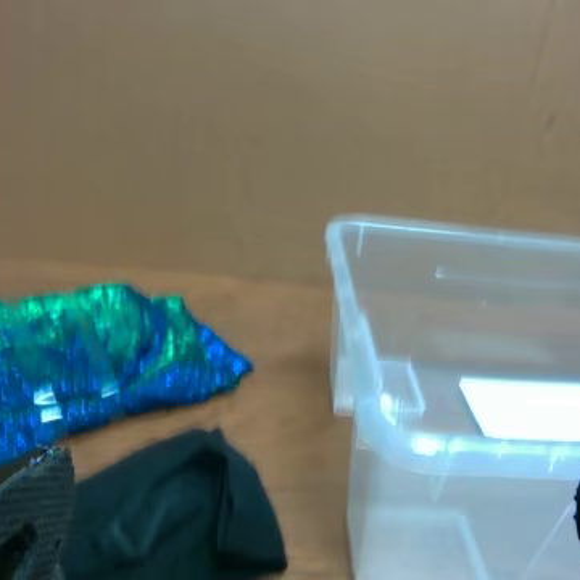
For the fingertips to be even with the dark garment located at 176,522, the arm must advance 0.120 meters.
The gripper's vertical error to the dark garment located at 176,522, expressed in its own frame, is 0.156 meters down.
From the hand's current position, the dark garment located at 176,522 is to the left.
